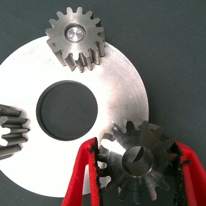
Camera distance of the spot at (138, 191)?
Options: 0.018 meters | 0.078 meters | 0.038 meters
0.078 meters
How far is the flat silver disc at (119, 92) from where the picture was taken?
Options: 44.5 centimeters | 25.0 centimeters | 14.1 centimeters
14.1 centimeters
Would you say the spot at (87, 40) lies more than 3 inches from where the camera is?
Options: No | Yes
Yes
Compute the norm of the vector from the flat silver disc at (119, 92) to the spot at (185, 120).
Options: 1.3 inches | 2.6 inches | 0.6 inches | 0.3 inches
2.6 inches
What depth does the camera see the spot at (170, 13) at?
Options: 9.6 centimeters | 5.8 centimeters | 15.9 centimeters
15.9 centimeters
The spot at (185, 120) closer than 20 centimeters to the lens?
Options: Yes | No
Yes
